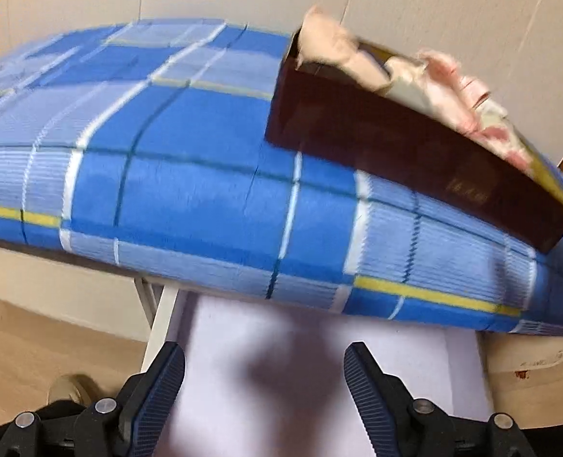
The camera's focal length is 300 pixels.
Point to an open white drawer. [318, 412]
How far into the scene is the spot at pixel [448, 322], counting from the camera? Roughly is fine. 18 centimeters
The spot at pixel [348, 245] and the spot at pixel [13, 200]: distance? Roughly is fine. 22 centimeters
